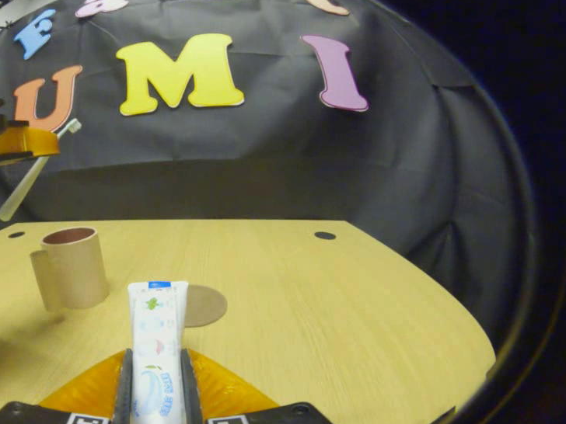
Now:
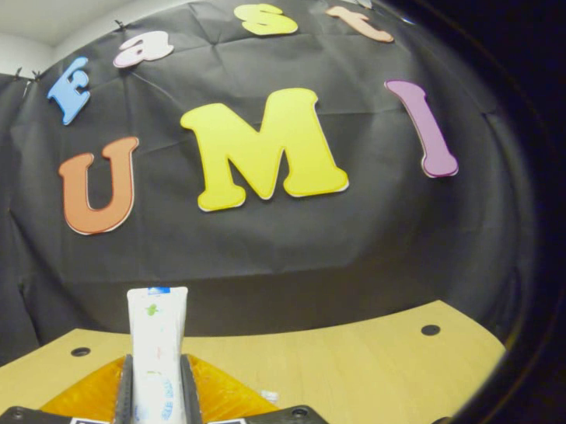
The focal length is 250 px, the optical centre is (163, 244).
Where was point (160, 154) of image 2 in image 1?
[97, 77]
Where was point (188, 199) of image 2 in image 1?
[113, 107]
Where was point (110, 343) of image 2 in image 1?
[41, 228]
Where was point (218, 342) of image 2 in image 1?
[127, 225]
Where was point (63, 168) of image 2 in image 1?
[18, 90]
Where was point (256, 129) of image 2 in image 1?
[174, 59]
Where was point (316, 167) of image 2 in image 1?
[217, 87]
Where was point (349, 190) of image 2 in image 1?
[244, 105]
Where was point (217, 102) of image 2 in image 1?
[148, 41]
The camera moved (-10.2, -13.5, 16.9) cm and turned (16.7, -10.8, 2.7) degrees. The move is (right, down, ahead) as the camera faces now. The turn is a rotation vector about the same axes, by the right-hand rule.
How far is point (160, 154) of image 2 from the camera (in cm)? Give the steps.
In image 1: (97, 77)
Lens distortion: too large to triangulate
Estimated depth ≈ 65.2 cm
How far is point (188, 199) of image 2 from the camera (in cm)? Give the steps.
In image 1: (113, 107)
Lens distortion: too large to triangulate
Estimated depth ≈ 61.0 cm
